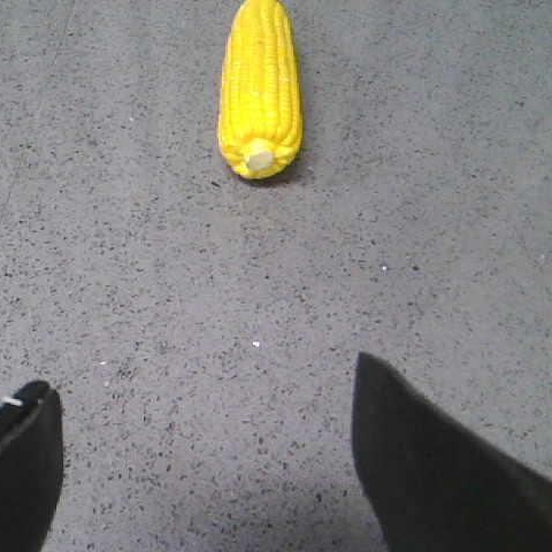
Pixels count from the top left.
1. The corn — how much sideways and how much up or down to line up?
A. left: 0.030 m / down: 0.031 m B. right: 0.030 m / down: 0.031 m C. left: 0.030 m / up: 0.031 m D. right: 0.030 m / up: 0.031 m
D. right: 0.030 m / up: 0.031 m
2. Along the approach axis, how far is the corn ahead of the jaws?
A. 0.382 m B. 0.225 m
B. 0.225 m
